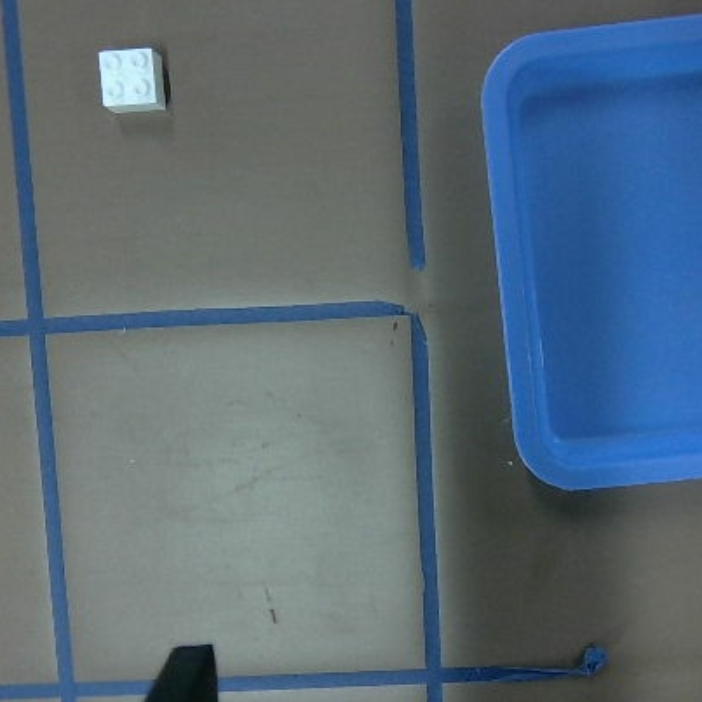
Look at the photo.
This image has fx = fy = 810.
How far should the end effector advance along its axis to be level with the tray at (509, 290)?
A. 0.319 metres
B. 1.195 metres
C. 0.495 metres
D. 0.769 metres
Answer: A
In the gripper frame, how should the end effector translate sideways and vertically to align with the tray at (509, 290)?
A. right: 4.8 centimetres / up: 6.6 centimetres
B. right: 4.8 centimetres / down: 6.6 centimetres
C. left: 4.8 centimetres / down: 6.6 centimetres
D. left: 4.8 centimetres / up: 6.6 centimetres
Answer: A
